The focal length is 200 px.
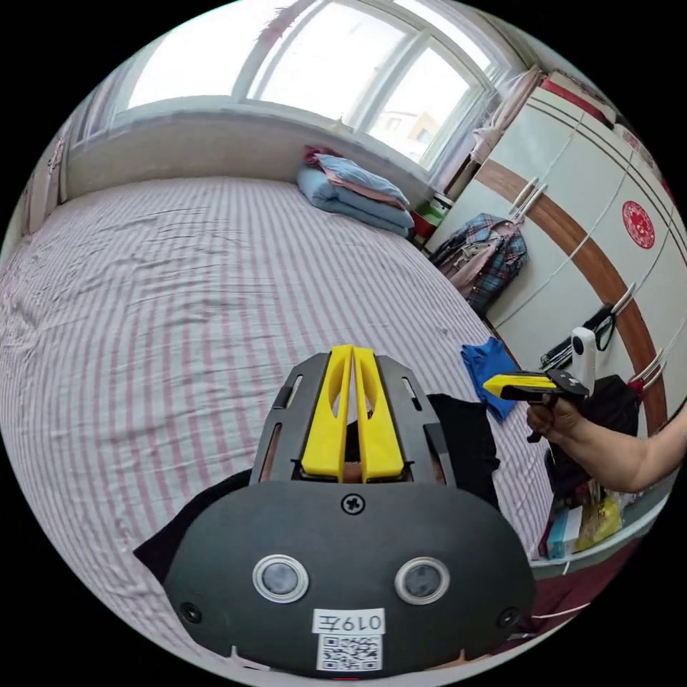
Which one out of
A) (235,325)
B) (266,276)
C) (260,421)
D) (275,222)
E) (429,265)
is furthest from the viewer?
(429,265)

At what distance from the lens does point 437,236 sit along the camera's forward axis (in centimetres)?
152.8

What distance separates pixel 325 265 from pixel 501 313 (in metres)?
1.38

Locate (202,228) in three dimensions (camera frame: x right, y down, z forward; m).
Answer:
(-0.406, -0.337, 0.417)

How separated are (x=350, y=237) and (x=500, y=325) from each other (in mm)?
1281

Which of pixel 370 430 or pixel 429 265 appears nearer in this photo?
pixel 370 430

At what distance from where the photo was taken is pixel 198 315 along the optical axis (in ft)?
0.97

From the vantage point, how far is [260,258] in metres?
0.43

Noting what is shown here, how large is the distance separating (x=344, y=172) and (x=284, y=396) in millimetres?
998

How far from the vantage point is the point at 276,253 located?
466 mm

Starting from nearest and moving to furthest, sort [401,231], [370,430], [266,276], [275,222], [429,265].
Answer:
[370,430], [266,276], [275,222], [429,265], [401,231]

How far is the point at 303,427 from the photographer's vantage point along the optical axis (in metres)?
0.07

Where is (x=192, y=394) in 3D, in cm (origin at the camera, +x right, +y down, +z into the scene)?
(-22.0, 6.6, 23.2)

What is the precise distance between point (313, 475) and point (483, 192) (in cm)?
194.9

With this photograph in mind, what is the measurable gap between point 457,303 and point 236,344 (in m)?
0.81

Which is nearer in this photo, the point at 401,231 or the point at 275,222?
the point at 275,222

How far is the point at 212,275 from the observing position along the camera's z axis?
1.150 feet

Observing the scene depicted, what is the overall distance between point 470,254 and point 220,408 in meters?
1.51

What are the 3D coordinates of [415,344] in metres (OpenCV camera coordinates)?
(0.171, -0.010, 0.480)

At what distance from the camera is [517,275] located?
103.2 cm

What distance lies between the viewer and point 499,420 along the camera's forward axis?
458mm

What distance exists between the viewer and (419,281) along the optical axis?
0.71m

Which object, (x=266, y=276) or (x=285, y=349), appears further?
(x=266, y=276)
